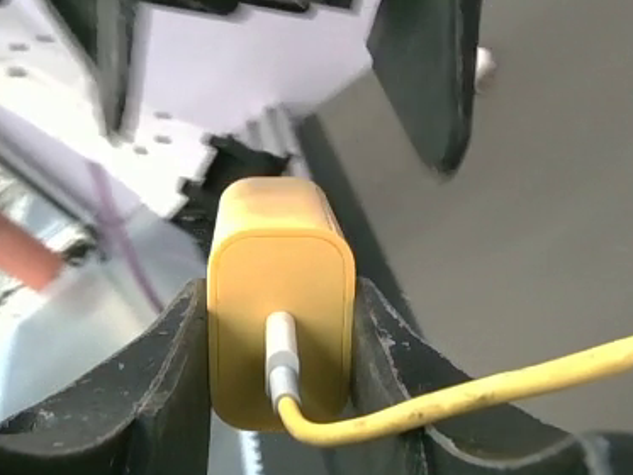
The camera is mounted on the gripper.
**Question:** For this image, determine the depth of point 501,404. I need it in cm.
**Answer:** 8.1 cm.

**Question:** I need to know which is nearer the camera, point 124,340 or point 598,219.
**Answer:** Point 598,219.

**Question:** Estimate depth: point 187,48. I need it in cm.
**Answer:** 79.1 cm.

